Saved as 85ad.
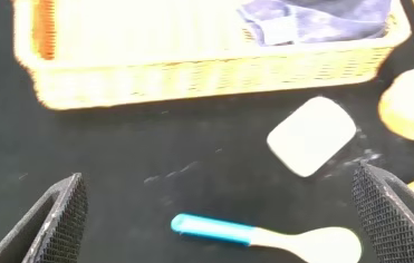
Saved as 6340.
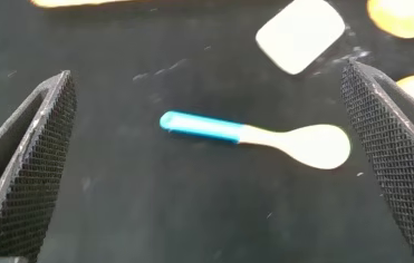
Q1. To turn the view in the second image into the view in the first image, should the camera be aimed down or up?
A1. up

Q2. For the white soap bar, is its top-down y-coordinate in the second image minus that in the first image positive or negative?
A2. negative

